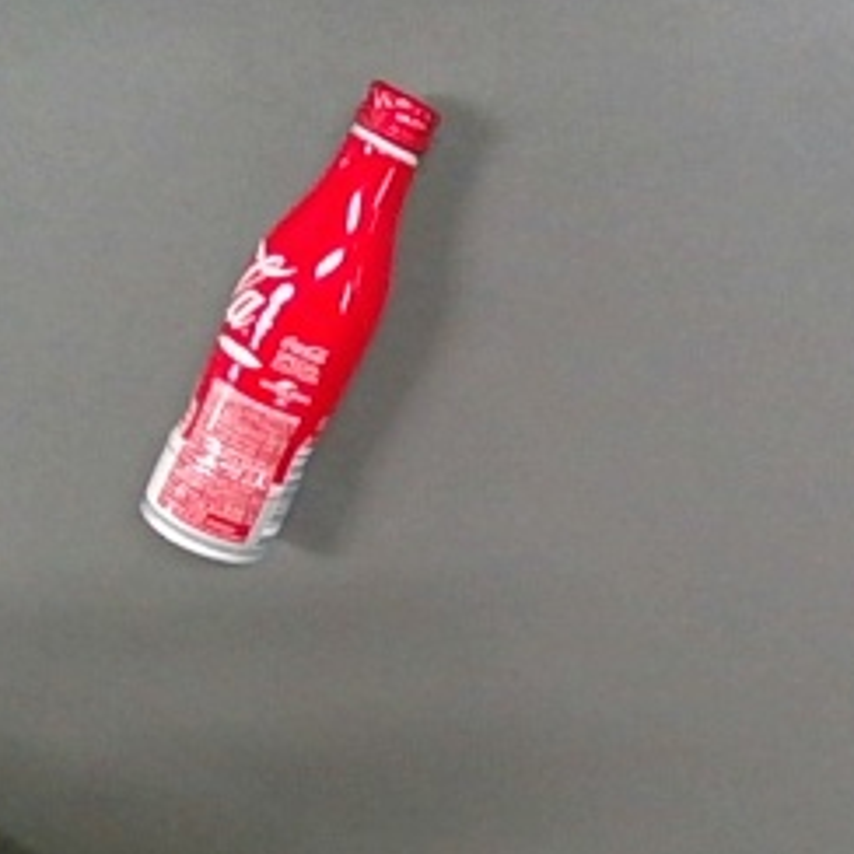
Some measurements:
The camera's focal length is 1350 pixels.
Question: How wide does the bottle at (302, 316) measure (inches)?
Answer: around 1.9 in

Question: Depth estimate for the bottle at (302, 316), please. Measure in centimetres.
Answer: around 48.8 cm

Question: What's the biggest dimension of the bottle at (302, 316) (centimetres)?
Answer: around 18.9 cm

